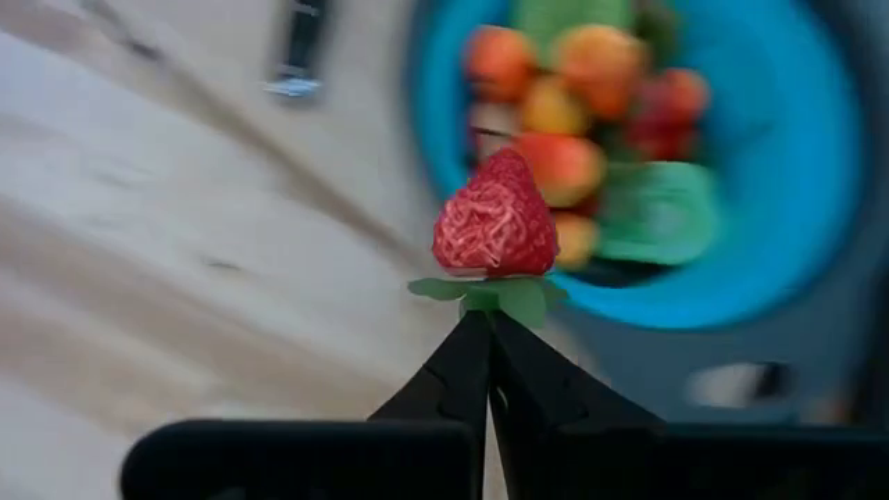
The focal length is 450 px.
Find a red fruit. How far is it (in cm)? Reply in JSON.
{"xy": [495, 229], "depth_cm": 11.1}
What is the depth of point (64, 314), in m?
0.25
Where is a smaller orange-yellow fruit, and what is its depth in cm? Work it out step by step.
Position in the image: (502, 67)
Edges: (500, 27), (500, 100)
Size in pixels = 100 - 27 = 73 px
Actual size: about 3.1 cm
Distance = focal length * actual size / size in pixels = 450 * 3.1 / 73 = 19.1 cm
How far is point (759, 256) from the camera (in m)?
0.21
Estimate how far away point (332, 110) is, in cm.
24.3
